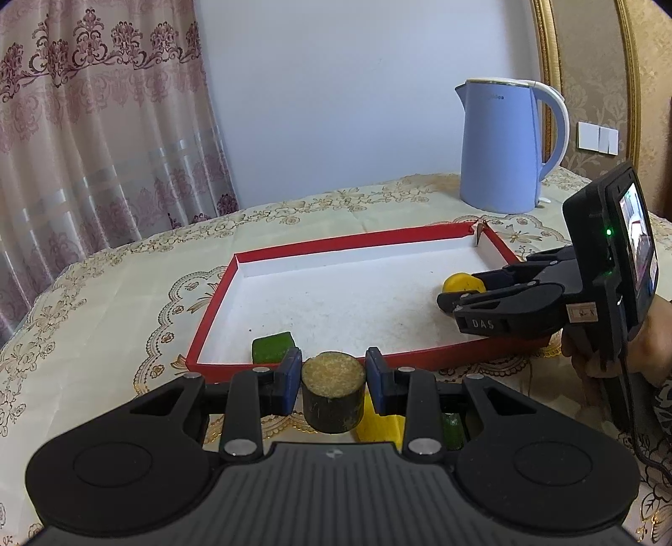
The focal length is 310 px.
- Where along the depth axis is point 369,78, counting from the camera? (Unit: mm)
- Around 950 millimetres
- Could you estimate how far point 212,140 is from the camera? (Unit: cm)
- Around 117.3 centimetres
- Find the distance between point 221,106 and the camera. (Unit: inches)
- Around 43.7 inches
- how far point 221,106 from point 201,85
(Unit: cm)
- Around 13.4 centimetres
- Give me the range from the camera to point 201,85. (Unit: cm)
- Around 104.0 centimetres
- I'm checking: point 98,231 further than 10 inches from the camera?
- Yes
